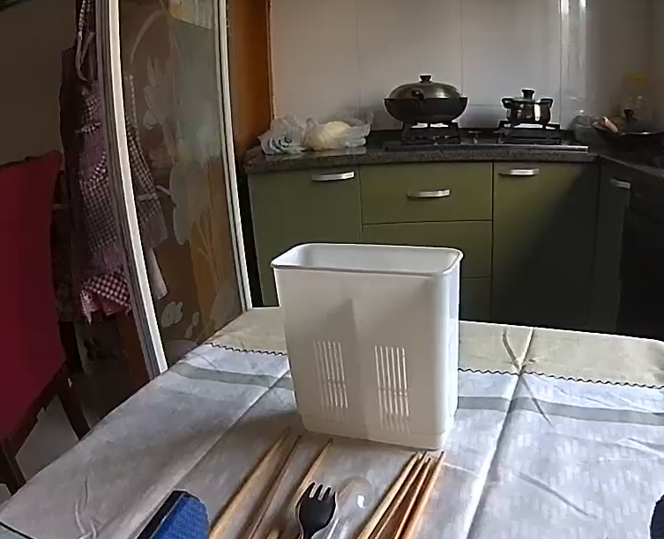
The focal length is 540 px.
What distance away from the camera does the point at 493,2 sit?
215.7 cm

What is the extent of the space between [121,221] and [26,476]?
110.7cm

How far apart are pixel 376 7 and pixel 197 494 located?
7.469ft

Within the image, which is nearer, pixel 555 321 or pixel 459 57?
pixel 555 321

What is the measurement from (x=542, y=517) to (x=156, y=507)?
1.000 feet

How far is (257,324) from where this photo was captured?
2.400 feet

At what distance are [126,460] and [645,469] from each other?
459mm

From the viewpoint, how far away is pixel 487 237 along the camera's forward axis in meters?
1.938

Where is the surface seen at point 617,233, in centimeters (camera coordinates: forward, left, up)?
(166.6, -95.7, 14.6)

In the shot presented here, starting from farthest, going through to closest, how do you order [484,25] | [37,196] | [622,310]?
[484,25]
[622,310]
[37,196]

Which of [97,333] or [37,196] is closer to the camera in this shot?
[37,196]

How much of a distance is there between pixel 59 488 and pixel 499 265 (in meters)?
1.787

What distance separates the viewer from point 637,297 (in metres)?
1.506

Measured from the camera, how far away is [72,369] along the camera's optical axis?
225.7 cm

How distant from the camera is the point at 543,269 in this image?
1952 mm

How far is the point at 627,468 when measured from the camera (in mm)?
369

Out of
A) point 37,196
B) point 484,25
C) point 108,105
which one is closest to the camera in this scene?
point 108,105

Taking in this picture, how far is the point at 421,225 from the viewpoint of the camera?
1.951 metres

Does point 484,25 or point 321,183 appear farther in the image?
point 484,25

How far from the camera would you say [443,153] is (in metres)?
1.857

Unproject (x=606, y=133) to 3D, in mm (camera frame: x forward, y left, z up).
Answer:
(1879, -1033, 564)

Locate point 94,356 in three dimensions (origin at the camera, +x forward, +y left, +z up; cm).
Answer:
(224.5, 106.9, -34.7)

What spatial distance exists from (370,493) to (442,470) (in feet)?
0.203
